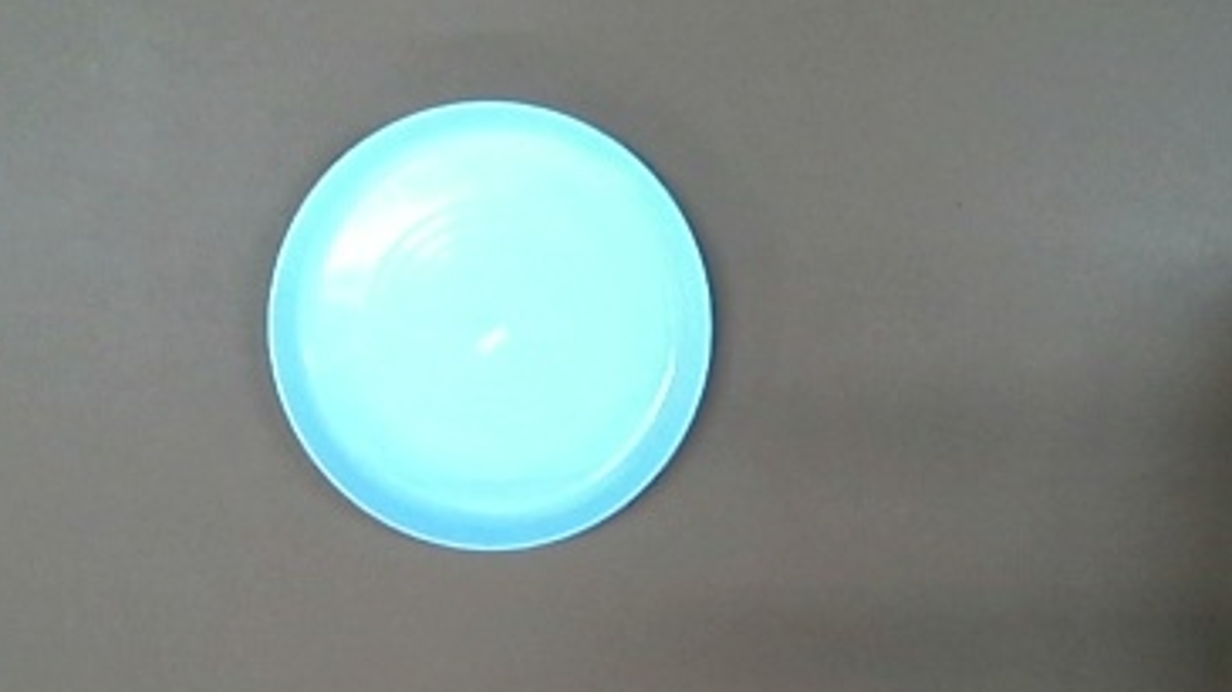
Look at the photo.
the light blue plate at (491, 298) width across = 18.4 centimeters.
